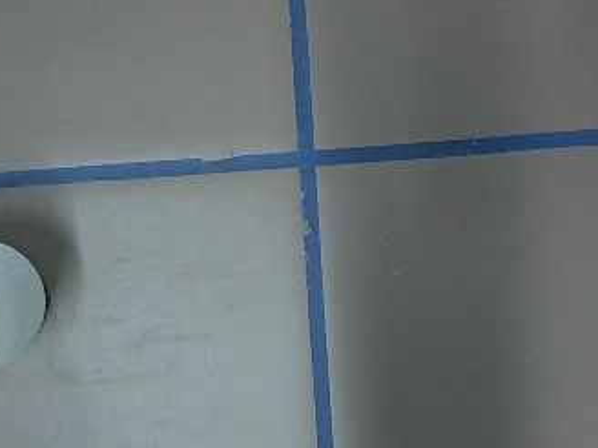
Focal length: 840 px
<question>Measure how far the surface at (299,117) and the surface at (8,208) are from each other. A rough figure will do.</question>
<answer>~19 cm</answer>
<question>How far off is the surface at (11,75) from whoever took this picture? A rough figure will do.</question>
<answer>~51 cm</answer>
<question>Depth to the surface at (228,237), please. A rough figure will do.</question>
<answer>~52 cm</answer>
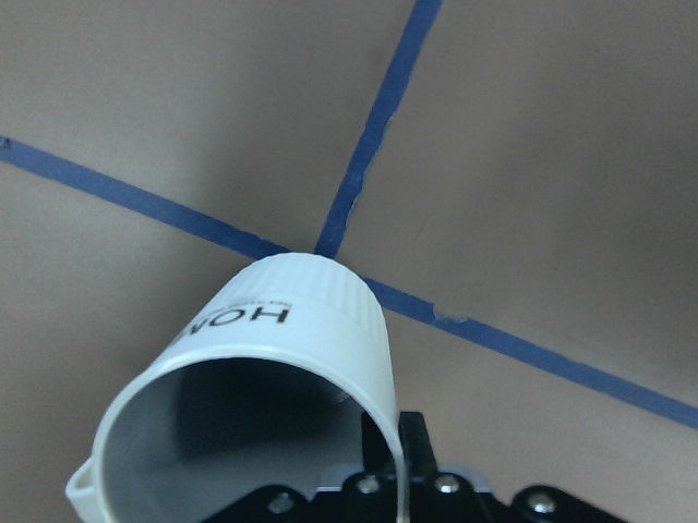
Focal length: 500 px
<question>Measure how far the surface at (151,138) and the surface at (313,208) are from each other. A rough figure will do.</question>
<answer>~7 cm</answer>
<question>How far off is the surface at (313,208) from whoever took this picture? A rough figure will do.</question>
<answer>~22 cm</answer>
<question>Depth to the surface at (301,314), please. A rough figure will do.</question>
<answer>~14 cm</answer>
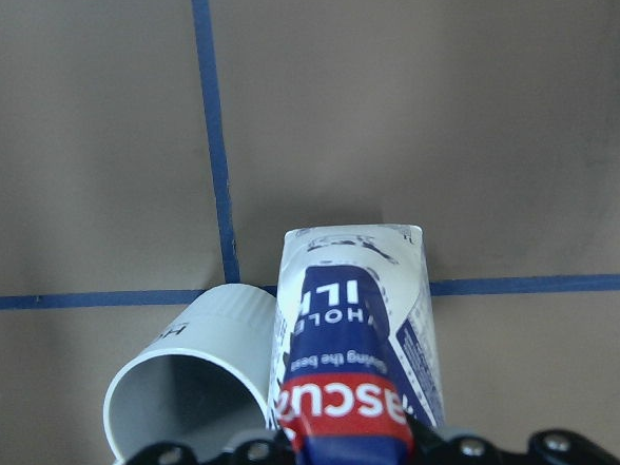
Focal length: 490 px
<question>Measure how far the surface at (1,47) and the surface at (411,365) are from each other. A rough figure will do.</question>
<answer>~30 cm</answer>
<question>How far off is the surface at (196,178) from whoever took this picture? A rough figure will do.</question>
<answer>~30 cm</answer>
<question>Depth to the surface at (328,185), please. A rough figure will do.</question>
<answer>~29 cm</answer>
